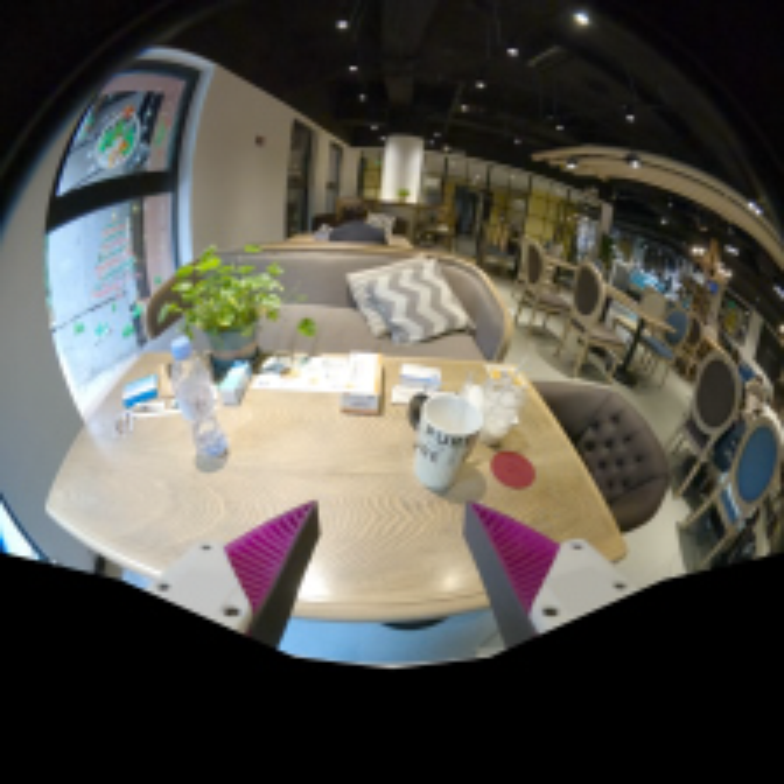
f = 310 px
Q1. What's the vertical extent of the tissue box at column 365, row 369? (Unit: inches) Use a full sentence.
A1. As it sits, the tissue box at column 365, row 369 is 2.0 in tall.

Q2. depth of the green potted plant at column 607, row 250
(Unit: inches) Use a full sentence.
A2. The camera is separated from the green potted plant at column 607, row 250 by 182.9 in.

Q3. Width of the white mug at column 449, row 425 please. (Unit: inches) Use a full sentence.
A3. The width of the white mug at column 449, row 425 is 3.1 in.

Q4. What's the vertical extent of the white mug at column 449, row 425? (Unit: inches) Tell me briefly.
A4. The white mug at column 449, row 425 stands 5.1 in high.

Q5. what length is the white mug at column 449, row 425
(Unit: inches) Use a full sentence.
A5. From one end to the other, the white mug at column 449, row 425 is roughly 5.8 in.

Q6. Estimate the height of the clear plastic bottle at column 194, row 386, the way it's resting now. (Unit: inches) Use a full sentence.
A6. In this pose, the height of the clear plastic bottle at column 194, row 386 is 8.2 in.

